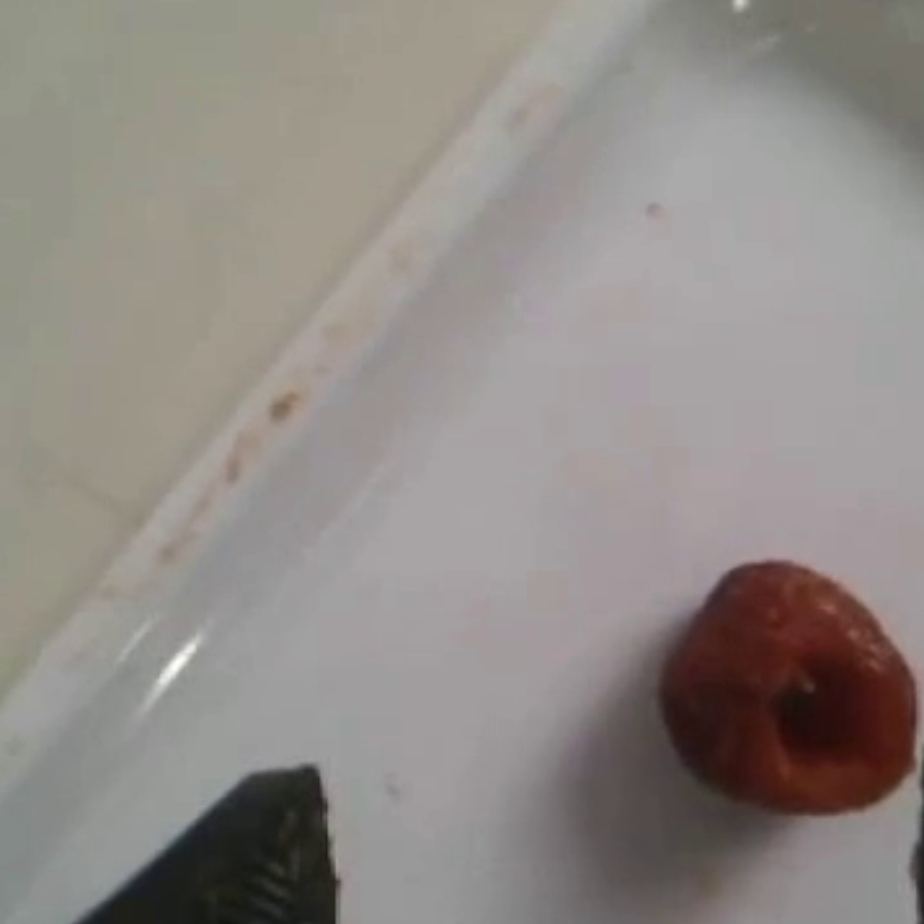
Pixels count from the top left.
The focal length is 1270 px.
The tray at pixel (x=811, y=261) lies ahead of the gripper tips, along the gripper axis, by 5 cm.
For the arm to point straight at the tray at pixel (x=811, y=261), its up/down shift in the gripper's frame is 5 cm up.
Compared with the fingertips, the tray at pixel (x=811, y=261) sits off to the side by 2 cm right.
